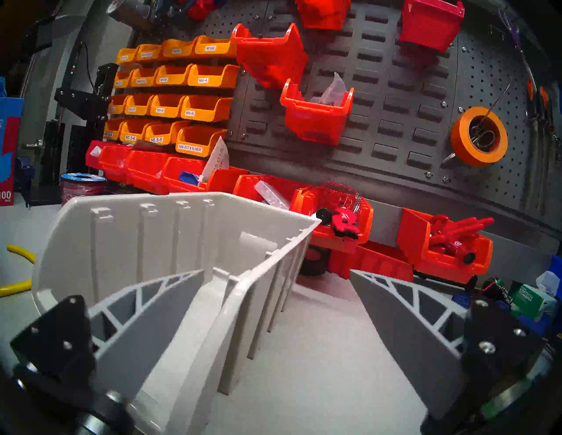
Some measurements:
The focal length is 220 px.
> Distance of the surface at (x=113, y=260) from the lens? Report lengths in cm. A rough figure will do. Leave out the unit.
15
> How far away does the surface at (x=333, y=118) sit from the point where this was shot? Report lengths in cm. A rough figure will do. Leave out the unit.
30
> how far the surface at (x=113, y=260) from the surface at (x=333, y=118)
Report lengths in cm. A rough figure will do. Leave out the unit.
31
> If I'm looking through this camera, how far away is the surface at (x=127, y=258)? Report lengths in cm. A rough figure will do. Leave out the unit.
17
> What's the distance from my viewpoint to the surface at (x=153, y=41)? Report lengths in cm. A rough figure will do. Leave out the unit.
55
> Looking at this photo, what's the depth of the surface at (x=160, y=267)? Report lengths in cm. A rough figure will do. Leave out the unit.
21
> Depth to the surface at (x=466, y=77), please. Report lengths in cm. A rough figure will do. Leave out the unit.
35
